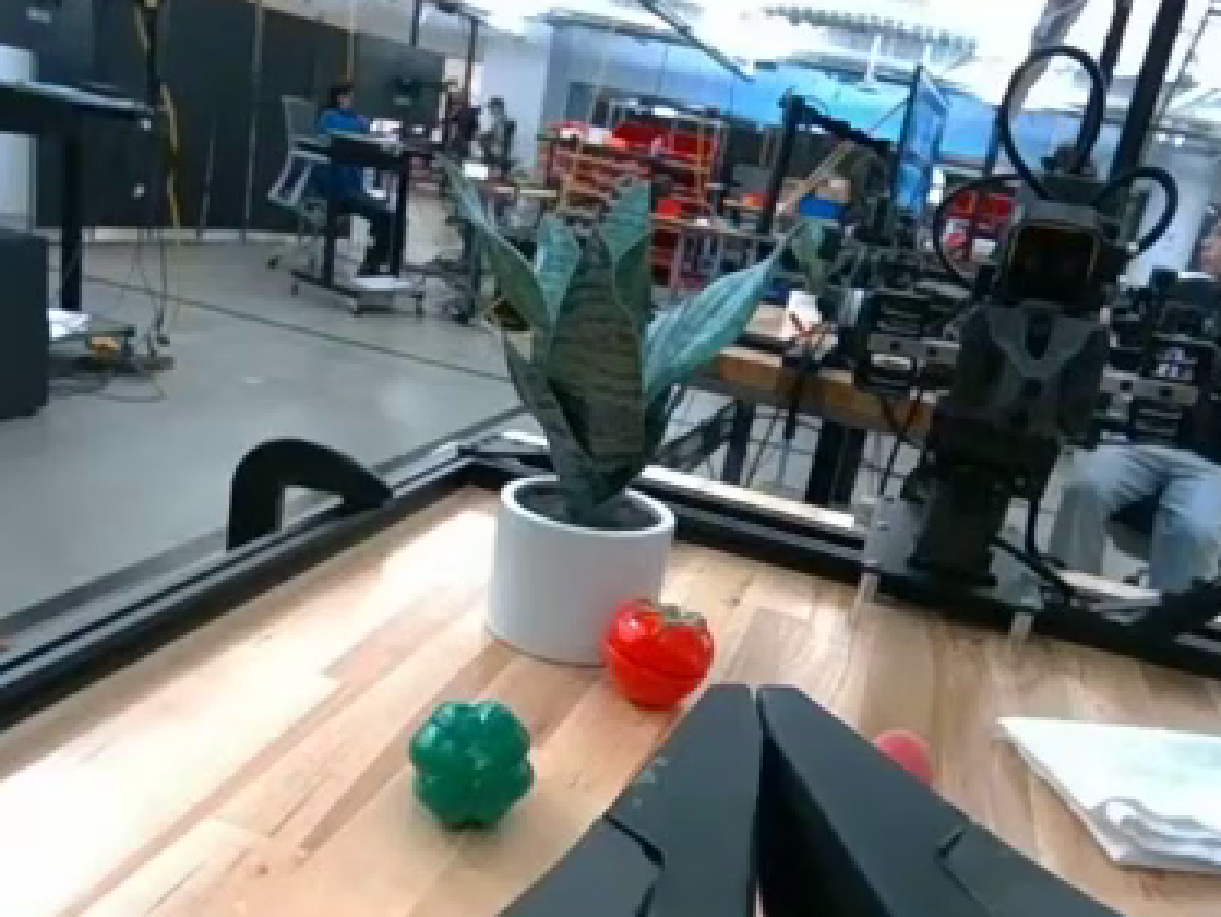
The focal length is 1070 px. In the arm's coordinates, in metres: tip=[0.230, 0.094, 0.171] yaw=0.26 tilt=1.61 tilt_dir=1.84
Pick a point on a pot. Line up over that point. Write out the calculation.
Pot: at (571, 568)
Going straight down, the gripper lands: below the picture
Offset right in the picture ≈ -0.040 m
Offset up in the picture ≈ 0.418 m
Picture right, in the arm's axes = (cos(yaw), sin(yaw)) = (cos(0.26), sin(0.26)) = (0.966, 0.257)
Picture up, in the arm's axes = (-sin(yaw), cos(yaw)) = (-0.257, 0.966)
Move = offset right × picture right + offset up × picture up = -0.040 × (0.966, 0.257) + 0.418 × (-0.257, 0.966) = (-0.146, 0.394) m
New position = tip + move = (0.230, 0.094) + (-0.146, 0.394) = (0.084, 0.488) m
Length of the move = √((-0.146)² + 0.394²) = 0.420 m
Lined up already (within 0.02 m)? 0.420 ≥ 0.02, so no
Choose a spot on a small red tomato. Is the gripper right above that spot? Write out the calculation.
Small red tomato: at (656, 643)
Going straight down, the gripper lands: below the picture
Offset right in the picture ≈ 0.008 m
Offset up in the picture ≈ 0.380 m
Picture right, in the arm's axes = (cos(yaw), sin(yaw)) = (cos(0.26), sin(0.26)) = (0.966, 0.257)
Picture up, in the arm's axes = (-sin(yaw), cos(yaw)) = (-0.257, 0.966)
Move = offset right × picture right + offset up × picture up = 0.008 × (0.966, 0.257) + 0.380 × (-0.257, 0.966) = (-0.090, 0.369) m
New position = tip + move = (0.230, 0.094) + (-0.090, 0.369) = (0.140, 0.463) m
Length of the move = √((-0.090)² + 0.369²) = 0.380 m
Lined up (within 0.02 m)? 0.380 ≥ 0.02, so no
